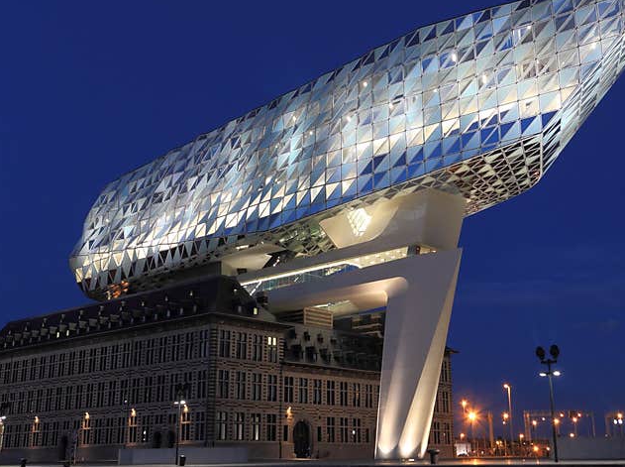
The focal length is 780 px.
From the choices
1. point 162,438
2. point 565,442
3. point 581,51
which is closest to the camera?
point 565,442

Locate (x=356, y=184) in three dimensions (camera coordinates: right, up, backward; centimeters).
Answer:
(362, 402, -6485)

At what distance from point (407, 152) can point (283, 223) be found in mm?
14232

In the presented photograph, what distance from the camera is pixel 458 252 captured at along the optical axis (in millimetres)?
58129

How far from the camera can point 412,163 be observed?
61.4 meters

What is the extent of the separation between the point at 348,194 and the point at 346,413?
24.9 metres

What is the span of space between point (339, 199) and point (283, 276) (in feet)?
40.4

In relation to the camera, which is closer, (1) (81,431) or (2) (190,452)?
(2) (190,452)

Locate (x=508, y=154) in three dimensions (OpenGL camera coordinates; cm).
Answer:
(1466, 593, -5802)

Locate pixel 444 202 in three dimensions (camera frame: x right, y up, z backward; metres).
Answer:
(10.84, 2.53, -64.05)

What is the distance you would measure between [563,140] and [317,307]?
100 feet

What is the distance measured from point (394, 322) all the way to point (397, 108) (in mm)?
17497

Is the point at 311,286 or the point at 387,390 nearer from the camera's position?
the point at 387,390

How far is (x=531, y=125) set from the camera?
2224 inches

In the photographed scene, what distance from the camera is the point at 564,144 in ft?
205

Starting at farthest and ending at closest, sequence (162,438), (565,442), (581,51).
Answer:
1. (162,438)
2. (581,51)
3. (565,442)

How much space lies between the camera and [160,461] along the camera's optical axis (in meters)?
55.9

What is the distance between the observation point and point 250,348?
7058 cm

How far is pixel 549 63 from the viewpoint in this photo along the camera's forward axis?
56907mm

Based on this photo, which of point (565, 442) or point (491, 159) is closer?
point (565, 442)

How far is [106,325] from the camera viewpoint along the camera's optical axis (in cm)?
7977

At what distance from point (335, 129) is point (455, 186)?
40.9 ft

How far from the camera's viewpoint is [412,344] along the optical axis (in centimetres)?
5822
